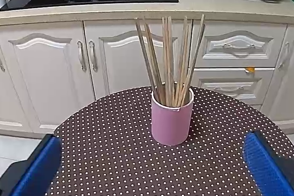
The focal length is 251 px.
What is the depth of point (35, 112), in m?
1.139
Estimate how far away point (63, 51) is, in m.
0.936
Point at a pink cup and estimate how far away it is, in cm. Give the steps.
Position in the image: (172, 119)
Endpoints: (151, 118), (191, 118)
Apparent size = 191 − 151 = 40 px
True size ≈ 7.6 cm
Depth = focal length × true size / apparent size = 251 × 7.6 / 40 = 47.7 cm
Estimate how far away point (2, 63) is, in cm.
95.9
